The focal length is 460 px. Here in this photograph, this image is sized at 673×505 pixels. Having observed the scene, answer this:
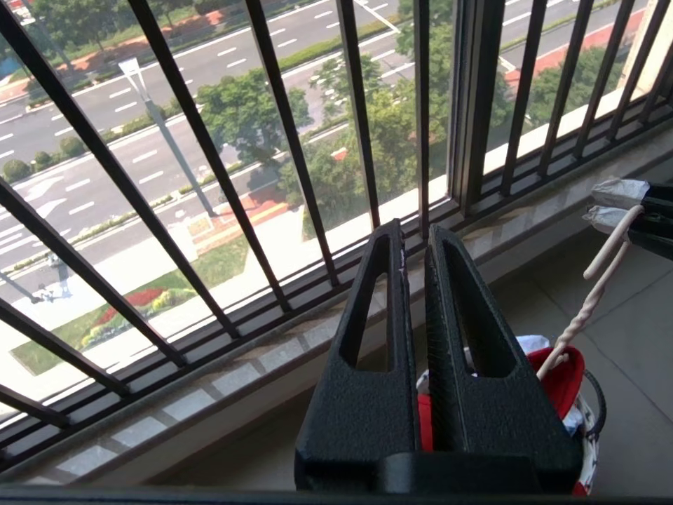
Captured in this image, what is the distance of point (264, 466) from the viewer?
4.058 ft

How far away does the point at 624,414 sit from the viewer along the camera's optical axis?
118.5cm

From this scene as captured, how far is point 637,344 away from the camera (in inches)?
50.69

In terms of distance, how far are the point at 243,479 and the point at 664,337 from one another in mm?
1288

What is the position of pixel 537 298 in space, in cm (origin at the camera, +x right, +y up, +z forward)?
(62.5, -14.3, 137.3)

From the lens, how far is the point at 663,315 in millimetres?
1325

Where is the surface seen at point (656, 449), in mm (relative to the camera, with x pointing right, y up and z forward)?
(847, -521, 1124)

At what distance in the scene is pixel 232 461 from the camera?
123.4cm

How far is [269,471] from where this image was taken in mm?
1229

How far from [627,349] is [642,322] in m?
0.114

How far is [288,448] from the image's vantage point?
1.242 metres

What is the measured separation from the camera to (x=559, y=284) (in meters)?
1.379

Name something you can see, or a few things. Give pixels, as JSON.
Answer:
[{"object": "stone sill", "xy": [240, 365]}, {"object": "laundry basket", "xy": [587, 438]}]
